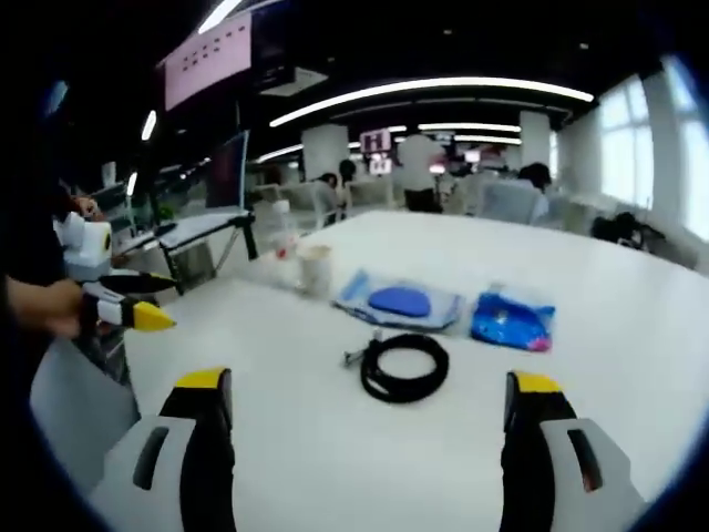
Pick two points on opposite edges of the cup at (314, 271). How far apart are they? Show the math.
Physical size ≈ 5.7 cm
Opposite edges: (301, 272), (331, 271)
Apparent size = √((331 − 301)² + (272 − 271)²) = 30 px
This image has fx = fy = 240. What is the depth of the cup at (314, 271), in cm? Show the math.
Depth = focal length × physical size / apparent size = 240 × 5.7 / 30 = 45.6 cm
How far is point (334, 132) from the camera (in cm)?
505.5
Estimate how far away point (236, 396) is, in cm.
22.4
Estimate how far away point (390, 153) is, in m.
3.25
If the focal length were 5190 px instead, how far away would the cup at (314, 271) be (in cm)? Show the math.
Depth = focal length × physical size / apparent size = 5190 × 5.7 / 30 = 986.1 cm
